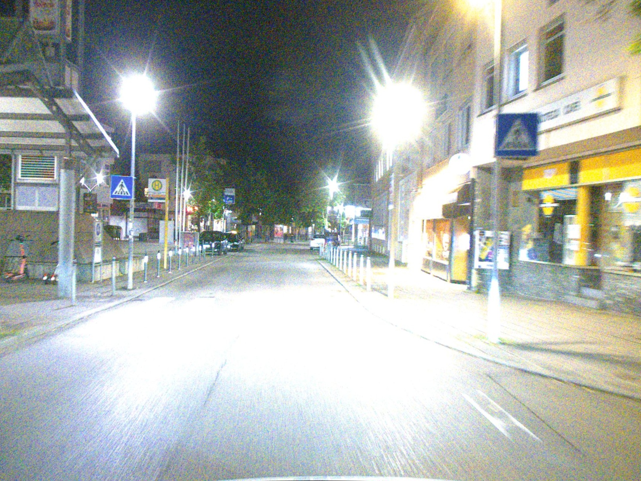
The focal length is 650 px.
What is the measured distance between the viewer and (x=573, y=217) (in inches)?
606

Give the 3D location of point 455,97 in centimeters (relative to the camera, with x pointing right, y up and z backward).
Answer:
(461, 466, -2217)

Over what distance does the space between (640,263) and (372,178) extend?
52.9 m

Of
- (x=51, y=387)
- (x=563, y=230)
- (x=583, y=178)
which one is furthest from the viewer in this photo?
(x=563, y=230)

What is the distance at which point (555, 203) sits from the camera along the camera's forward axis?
736 inches

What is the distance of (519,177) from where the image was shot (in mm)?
18188

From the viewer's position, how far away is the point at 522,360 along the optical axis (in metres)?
8.04

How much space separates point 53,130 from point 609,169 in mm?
12784

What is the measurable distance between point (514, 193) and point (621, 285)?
5764mm

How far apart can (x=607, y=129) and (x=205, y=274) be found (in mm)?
16410

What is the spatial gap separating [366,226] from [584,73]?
61.3 meters

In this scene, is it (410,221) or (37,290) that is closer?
(37,290)

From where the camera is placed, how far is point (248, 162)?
79.5 metres

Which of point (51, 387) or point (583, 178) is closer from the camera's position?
point (51, 387)

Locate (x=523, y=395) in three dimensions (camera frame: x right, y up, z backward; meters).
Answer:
(2.00, -1.46, -6.44)

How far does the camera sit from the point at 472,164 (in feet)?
61.2

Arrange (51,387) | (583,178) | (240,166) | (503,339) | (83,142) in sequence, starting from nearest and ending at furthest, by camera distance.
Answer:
(51,387), (503,339), (583,178), (83,142), (240,166)

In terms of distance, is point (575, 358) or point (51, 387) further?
point (575, 358)

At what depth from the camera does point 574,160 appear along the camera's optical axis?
15.1m

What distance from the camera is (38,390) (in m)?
6.38

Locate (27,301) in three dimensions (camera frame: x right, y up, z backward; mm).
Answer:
(-6533, -1294, -14330)

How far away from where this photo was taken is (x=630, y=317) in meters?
12.4

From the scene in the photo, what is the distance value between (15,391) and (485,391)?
15.3 feet
